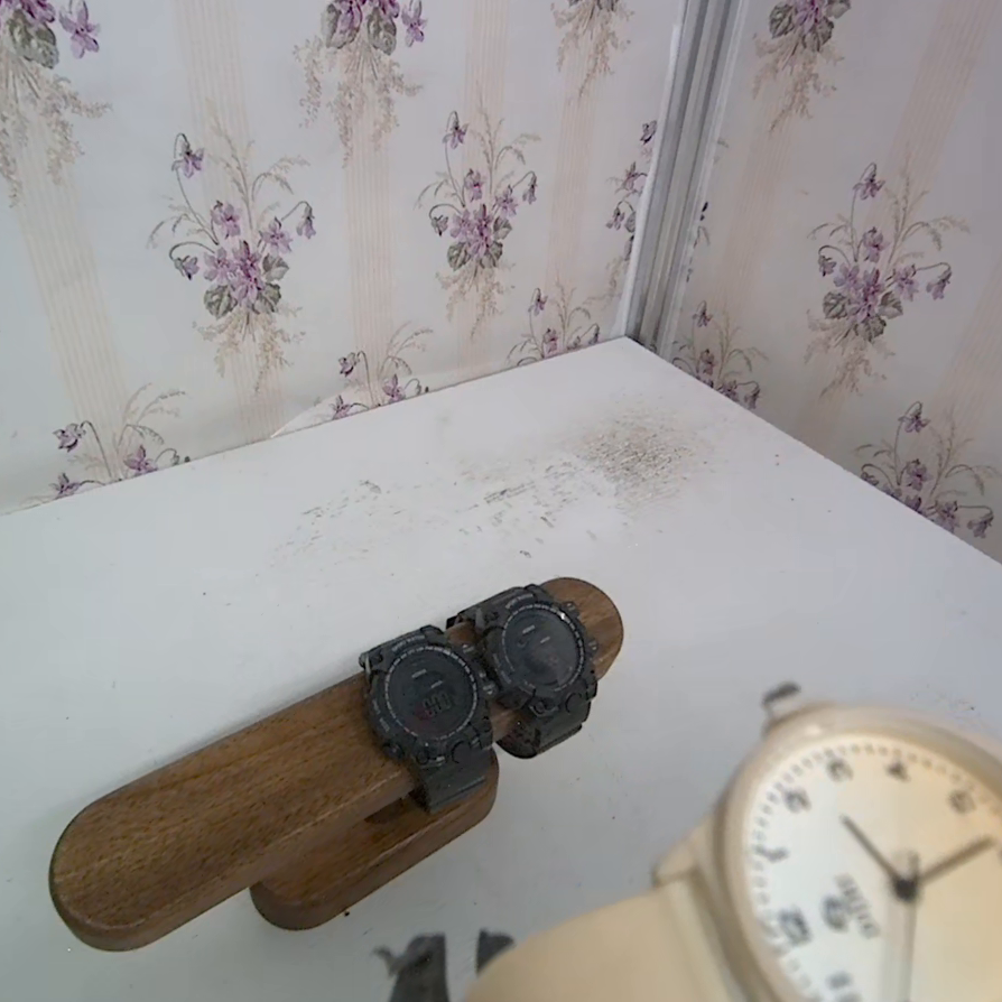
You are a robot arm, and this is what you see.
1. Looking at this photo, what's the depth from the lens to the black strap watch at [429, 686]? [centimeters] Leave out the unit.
30.5
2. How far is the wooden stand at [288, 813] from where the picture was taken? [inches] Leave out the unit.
11.0
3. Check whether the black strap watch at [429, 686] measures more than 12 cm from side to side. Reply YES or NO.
NO
